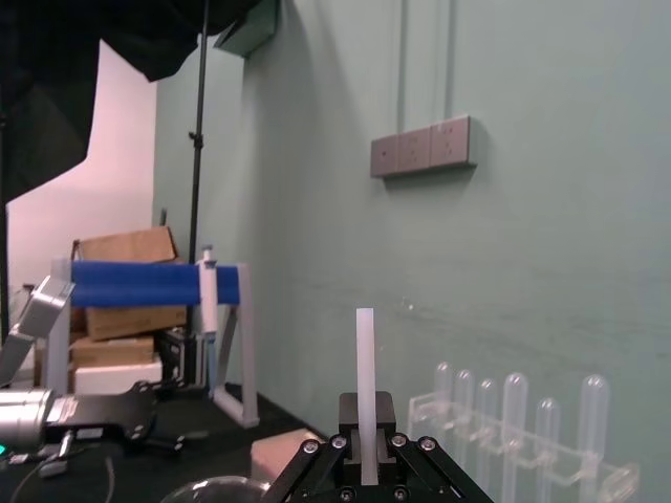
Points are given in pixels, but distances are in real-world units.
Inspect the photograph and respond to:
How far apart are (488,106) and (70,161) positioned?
43.53 inches

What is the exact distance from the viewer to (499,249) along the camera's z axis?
2.440 ft

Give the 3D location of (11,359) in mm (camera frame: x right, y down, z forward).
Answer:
(-287, 89, 357)

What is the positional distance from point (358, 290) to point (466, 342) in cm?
32.5

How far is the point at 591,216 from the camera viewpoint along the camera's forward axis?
2.050ft

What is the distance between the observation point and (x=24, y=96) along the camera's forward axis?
1.10 m

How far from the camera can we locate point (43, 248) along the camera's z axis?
7.308 ft

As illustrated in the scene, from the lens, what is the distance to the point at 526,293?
703mm

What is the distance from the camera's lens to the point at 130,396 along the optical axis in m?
0.45

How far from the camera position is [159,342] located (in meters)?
1.80

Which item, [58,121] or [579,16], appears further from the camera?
[58,121]

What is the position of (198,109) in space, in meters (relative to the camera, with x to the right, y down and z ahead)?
(-0.425, -0.449, 1.239)

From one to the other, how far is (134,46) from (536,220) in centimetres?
120.3

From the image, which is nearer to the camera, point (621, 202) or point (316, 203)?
point (621, 202)

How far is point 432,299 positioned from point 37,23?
48.84 inches

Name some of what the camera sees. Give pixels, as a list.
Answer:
- stirring rod [365, 377]

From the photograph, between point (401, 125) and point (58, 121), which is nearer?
point (401, 125)

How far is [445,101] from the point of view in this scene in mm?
846
